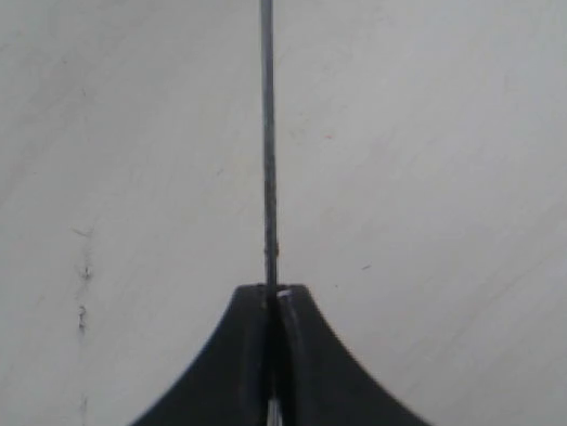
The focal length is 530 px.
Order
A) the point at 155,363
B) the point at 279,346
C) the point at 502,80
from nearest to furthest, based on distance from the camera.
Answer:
the point at 279,346 → the point at 502,80 → the point at 155,363

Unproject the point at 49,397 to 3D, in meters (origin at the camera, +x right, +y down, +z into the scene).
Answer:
(-0.124, 0.097, 0.288)

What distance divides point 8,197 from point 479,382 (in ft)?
0.804

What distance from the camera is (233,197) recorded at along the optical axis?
0.254m

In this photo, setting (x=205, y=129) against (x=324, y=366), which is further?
(x=205, y=129)

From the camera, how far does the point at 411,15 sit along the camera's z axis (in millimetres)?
228

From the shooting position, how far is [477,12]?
0.226m

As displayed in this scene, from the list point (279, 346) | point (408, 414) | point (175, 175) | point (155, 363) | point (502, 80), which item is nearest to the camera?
point (408, 414)

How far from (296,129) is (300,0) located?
56 millimetres

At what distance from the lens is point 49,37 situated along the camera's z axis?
0.245m

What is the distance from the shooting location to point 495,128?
9.25 inches

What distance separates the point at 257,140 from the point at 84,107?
0.085m

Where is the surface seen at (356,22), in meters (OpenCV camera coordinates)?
(0.032, -0.083, 0.231)

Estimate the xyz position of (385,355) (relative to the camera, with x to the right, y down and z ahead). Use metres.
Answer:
(0.048, 0.067, 0.261)

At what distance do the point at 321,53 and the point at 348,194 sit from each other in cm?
6.5

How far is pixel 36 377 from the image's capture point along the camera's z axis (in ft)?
0.938

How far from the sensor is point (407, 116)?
9.35 inches

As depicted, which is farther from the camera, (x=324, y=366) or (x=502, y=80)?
(x=502, y=80)

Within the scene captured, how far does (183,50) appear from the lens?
0.241 m

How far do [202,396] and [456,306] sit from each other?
0.656 feet

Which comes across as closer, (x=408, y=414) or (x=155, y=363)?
(x=408, y=414)

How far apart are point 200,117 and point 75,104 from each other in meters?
0.061

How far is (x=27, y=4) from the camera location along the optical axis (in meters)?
0.243
